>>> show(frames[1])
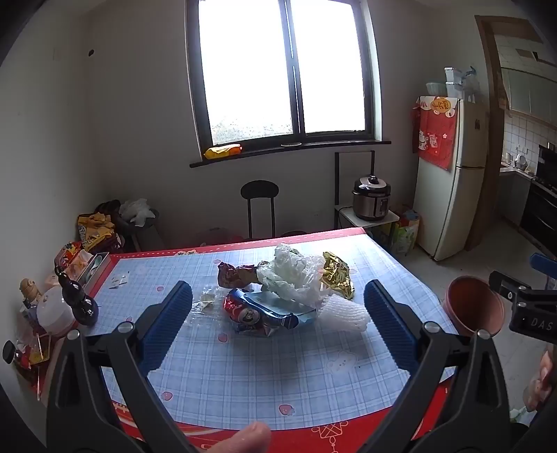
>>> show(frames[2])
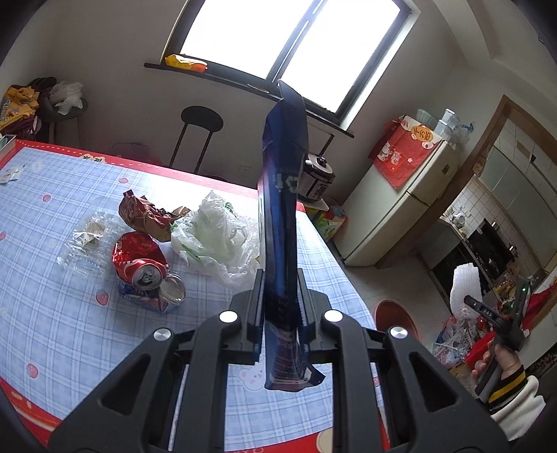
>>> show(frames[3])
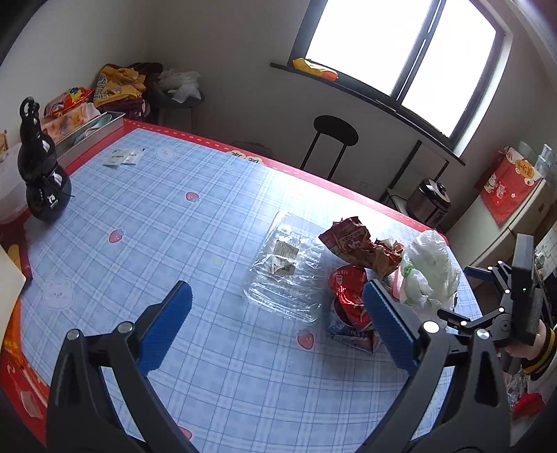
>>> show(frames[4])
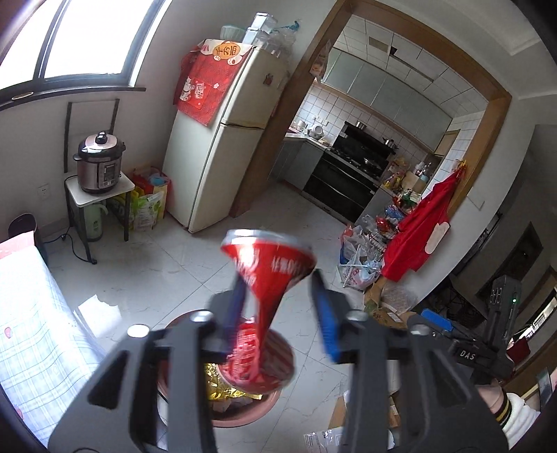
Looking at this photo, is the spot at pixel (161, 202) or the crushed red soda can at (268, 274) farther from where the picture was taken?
spot at pixel (161, 202)
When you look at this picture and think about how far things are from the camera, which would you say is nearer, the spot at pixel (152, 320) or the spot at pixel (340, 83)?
spot at pixel (152, 320)
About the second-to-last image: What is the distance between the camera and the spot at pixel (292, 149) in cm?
127.2
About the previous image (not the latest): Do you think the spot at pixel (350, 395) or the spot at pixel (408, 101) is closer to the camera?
spot at pixel (350, 395)
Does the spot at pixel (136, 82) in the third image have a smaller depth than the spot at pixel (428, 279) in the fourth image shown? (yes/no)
Yes.
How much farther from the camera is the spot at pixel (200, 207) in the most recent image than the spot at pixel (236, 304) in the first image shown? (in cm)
96.8
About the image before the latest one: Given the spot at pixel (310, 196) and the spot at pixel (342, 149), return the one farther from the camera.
spot at pixel (342, 149)
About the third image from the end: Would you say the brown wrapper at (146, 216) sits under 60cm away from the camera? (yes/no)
Yes.
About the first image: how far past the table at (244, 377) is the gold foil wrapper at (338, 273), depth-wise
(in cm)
17.1
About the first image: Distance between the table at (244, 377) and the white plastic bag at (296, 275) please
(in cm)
25.6
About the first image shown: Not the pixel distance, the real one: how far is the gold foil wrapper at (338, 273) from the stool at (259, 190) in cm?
91.7
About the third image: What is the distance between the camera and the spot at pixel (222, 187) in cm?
41.3
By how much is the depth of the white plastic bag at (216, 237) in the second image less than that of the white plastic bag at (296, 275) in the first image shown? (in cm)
16.2
